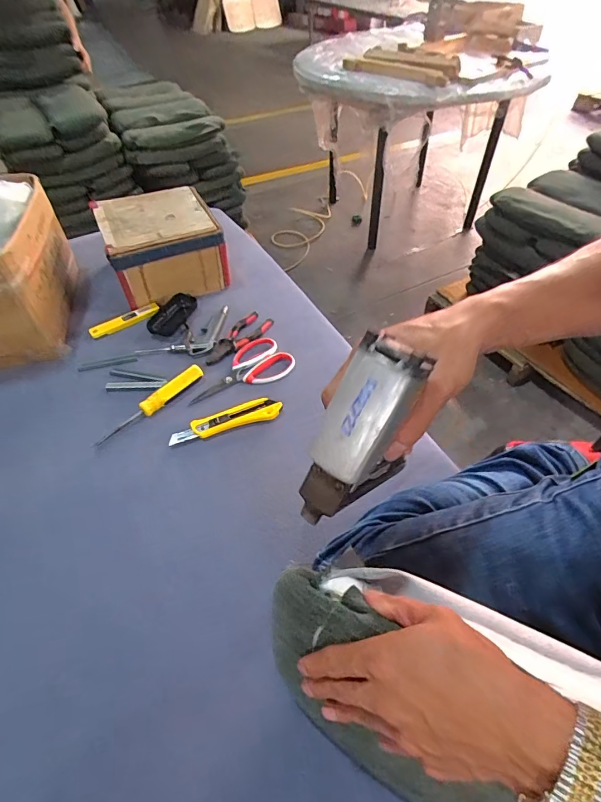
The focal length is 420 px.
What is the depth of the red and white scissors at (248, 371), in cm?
70.8
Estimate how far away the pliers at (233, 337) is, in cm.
75.9
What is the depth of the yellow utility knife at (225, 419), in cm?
64.0
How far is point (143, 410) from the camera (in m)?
0.643
